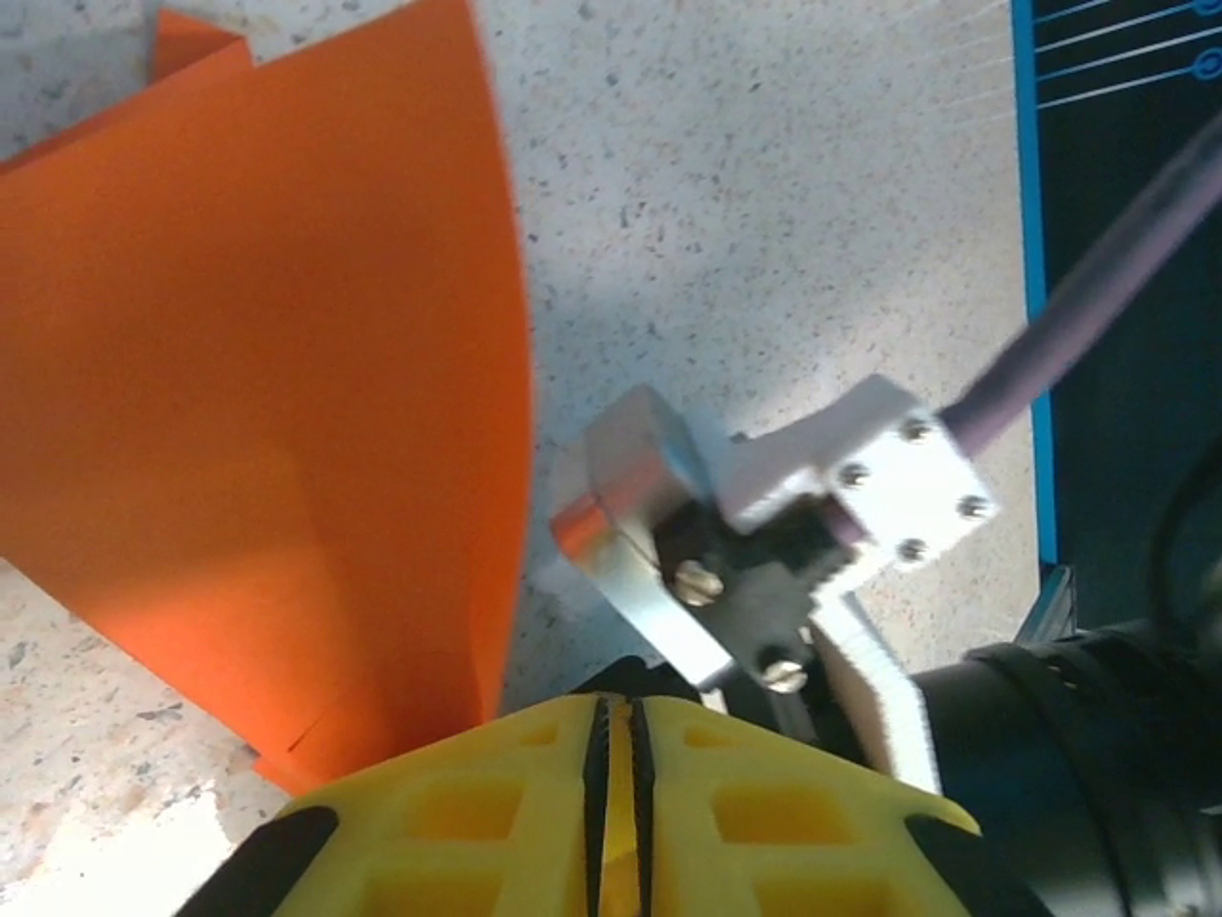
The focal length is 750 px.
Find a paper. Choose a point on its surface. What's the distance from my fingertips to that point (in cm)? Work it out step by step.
Where the fingertips would meet: pixel (621, 730), depth ~ 9.3 cm
Paper: pixel (268, 383), depth ~ 12.5 cm
Forward = object depth - fingertip depth = 12.5 - 9.3 = 3.2 cm
Right of the fingertips ~ -5.9 cm
Down from the fingertips ~ -4.7 cm
Straight-line distance = sqrt(forward**2 + right**2 + down**2) = sqrt(3.2**2 + (-5.9)**2 + (-4.7)**2) = 8.2 cm
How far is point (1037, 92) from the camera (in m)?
0.535
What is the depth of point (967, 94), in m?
0.404
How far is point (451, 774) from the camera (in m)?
0.069
